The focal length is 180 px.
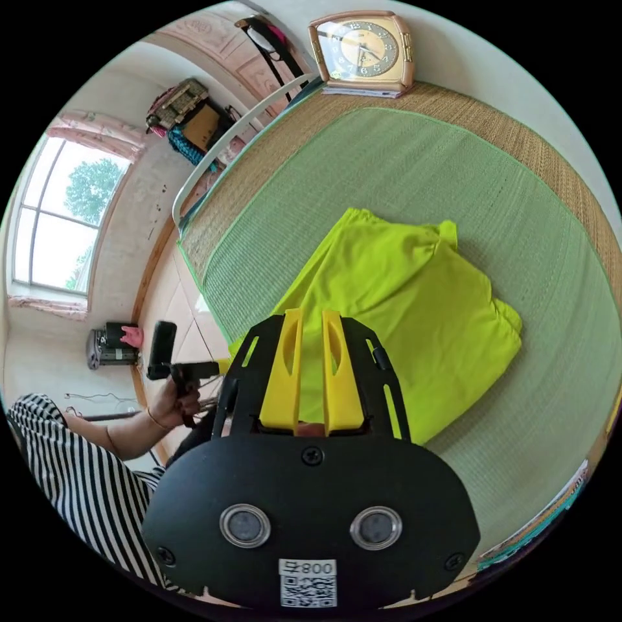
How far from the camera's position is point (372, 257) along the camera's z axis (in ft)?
0.831

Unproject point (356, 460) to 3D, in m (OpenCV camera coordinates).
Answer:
(0.013, 0.043, 0.043)

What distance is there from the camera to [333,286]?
0.909 feet

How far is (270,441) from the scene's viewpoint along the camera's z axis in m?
0.047

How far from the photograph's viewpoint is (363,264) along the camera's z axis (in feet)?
0.850

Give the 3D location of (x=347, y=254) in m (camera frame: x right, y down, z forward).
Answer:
(0.053, -0.093, 0.270)

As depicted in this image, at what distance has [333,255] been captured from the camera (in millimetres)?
277

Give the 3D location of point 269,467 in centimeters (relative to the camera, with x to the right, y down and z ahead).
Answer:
(-1.3, 4.4, 4.0)

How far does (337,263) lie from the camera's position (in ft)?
0.903

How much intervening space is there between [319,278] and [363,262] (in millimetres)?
73

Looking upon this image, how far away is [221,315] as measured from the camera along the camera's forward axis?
1.255 feet

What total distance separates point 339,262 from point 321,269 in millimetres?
30

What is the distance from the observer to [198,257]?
18.49 inches

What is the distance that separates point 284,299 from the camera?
31.0 cm
